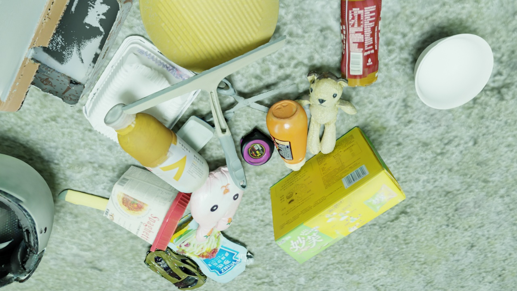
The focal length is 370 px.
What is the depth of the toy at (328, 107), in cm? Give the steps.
Edge pixels: (326, 72), (326, 154)
True size ≈ 13.6 cm
Size in the image = 154 − 72 = 82 px
Depth = focal length × true size ÷ size in the image = 370 × 13.6 ÷ 82 = 61.4 cm
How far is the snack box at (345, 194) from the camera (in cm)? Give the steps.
Edge pixels: (274, 238), (385, 163)
True size ≈ 23.1 cm
Size in the image = √((385 − 274)² + (238 − 163)²) = 134 px
Depth = focal length × true size ÷ size in the image = 370 × 23.1 ÷ 134 = 63.8 cm
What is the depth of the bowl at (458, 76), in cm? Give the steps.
Edge pixels: (414, 71), (492, 71)
True size ≈ 12.3 cm
Size in the image = 492 − 414 = 78 px
Depth = focal length × true size ÷ size in the image = 370 × 12.3 ÷ 78 = 58.3 cm
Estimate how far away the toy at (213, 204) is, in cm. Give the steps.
Edge pixels: (225, 165), (199, 241)
True size ≈ 14.7 cm
Size in the image = √((225 − 199)² + (241 − 165)²) = 80 px
Depth = focal length × true size ÷ size in the image = 370 × 14.7 ÷ 80 = 68.0 cm
